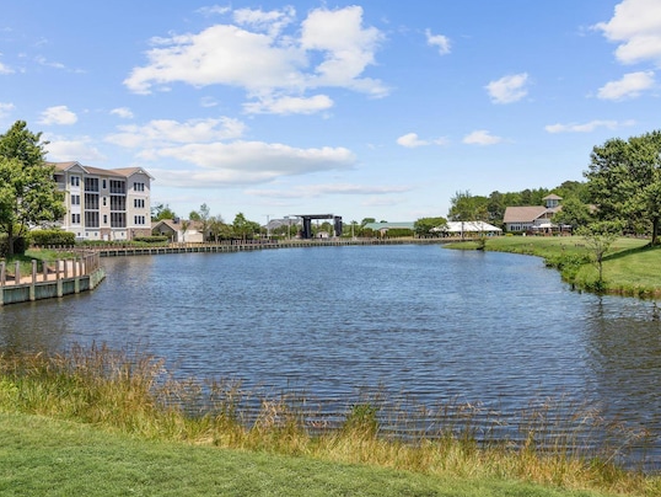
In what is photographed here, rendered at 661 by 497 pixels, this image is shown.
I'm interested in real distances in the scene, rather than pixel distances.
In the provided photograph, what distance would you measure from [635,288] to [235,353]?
28743mm

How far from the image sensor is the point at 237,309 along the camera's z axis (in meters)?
36.6

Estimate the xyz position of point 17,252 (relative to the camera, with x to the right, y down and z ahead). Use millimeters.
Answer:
(-26635, 387, 52683)

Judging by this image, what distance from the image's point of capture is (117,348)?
23952 mm

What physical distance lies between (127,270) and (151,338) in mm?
45948

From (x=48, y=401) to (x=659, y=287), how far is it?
37.0m

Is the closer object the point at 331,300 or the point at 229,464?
the point at 229,464

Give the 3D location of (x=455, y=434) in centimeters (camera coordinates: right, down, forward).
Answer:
(274, 409, 1323)

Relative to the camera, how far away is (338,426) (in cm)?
1395

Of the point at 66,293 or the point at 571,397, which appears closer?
the point at 571,397

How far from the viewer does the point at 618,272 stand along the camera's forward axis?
46.1 m

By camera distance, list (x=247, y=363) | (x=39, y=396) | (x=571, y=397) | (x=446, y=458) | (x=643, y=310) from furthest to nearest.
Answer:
(x=643, y=310)
(x=247, y=363)
(x=571, y=397)
(x=39, y=396)
(x=446, y=458)

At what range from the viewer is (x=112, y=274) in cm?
6253

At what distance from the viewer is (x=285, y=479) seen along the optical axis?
27.5 ft

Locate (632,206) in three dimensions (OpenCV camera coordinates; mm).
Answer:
(28070, -3929, 55764)

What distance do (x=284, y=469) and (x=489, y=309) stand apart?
28.2 meters

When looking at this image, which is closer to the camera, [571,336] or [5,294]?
[571,336]

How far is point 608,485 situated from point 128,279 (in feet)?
173

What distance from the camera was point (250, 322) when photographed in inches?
1224

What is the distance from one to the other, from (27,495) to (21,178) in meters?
46.0

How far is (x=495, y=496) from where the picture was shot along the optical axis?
7.93 metres

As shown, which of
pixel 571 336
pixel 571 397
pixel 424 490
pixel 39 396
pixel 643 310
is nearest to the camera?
pixel 424 490

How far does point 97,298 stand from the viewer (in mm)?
41315
